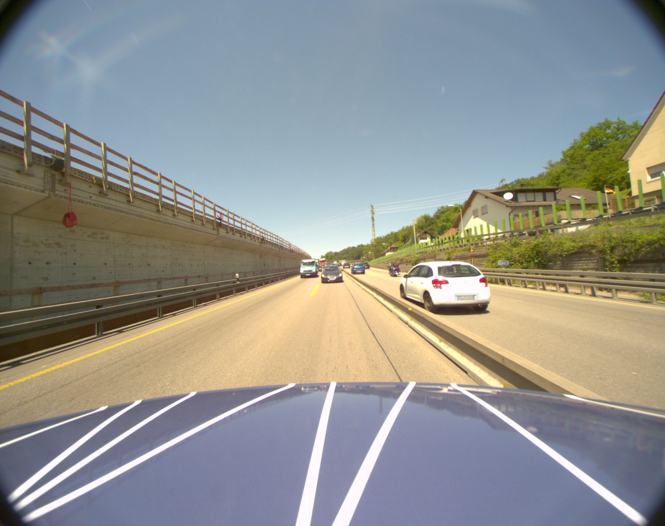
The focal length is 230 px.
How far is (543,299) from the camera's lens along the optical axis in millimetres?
9166

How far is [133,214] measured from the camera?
9823 millimetres

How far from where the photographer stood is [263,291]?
1635cm

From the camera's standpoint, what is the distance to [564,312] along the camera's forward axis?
690cm

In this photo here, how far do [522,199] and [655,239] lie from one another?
2830 cm

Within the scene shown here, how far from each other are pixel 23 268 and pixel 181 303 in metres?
4.28

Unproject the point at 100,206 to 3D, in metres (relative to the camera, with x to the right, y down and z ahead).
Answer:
(-8.46, -2.16, 8.48)

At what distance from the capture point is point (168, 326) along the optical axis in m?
7.05

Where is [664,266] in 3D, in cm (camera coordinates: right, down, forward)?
(1108, 2, 783)

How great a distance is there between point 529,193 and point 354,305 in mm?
35455

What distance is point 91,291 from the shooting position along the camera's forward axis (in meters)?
7.49

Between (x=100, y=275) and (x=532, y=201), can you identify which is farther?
(x=532, y=201)

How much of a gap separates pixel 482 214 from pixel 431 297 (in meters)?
37.1

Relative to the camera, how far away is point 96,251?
9.24 meters

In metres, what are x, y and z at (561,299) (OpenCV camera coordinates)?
(8.76, 1.31, 8.98)

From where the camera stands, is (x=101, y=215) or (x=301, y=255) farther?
(x=301, y=255)

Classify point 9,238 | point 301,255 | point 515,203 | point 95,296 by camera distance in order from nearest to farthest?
point 9,238
point 95,296
point 515,203
point 301,255

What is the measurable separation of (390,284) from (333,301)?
8.05 metres

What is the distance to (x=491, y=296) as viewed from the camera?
4950 millimetres

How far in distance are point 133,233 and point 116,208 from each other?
192cm

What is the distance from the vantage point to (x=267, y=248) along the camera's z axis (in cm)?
2952

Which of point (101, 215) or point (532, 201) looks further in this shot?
point (532, 201)

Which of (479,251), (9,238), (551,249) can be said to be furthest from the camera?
(479,251)
